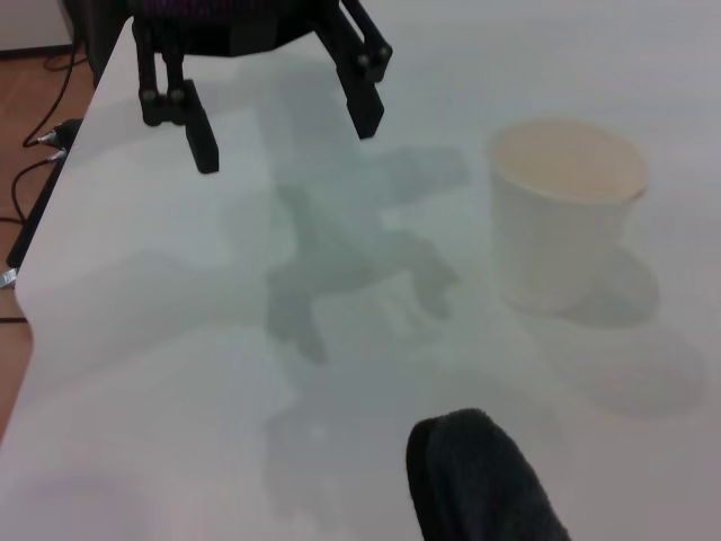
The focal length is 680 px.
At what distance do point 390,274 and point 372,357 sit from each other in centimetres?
6.2

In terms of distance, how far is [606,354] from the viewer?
34.2 centimetres

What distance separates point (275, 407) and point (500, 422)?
105 millimetres

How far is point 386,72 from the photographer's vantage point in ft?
1.853

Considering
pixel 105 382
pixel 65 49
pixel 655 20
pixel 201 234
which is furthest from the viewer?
pixel 65 49

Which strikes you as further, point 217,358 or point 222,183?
point 222,183

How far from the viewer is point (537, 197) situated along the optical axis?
304 mm

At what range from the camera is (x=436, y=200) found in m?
0.436

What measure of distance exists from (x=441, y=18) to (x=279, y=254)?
1.156ft

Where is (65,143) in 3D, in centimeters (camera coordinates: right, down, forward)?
(-80.4, -34.3, 183.4)

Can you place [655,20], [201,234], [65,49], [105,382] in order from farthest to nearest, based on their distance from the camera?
[65,49]
[655,20]
[201,234]
[105,382]

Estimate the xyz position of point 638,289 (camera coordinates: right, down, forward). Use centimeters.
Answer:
(14.8, 0.9, 37.5)

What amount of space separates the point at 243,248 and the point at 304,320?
7.1cm

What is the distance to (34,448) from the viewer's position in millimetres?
307

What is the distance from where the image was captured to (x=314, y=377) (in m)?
0.333

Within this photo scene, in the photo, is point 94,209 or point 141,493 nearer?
point 141,493

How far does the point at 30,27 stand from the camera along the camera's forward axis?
7.921ft

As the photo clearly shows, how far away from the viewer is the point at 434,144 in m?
0.485

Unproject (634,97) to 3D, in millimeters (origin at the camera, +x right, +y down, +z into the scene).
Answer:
(205, -135, 530)

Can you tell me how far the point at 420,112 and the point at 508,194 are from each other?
0.220 m

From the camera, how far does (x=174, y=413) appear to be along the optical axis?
0.319m

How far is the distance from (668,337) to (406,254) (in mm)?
146

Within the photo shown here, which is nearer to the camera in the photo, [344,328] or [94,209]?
[344,328]
